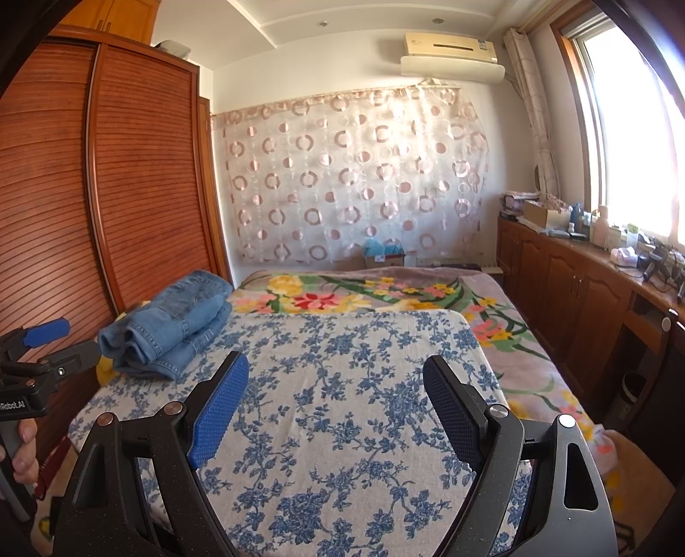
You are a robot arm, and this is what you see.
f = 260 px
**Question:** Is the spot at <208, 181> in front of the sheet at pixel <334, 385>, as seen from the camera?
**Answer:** no

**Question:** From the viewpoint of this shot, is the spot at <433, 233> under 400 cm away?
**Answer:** yes

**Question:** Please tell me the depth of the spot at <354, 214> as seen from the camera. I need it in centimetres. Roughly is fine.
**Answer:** 211 cm

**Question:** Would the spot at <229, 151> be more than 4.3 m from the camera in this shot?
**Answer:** no

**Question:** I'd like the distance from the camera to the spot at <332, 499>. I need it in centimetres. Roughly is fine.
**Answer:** 20 cm

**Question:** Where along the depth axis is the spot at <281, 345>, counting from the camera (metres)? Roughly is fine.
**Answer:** 0.47 m

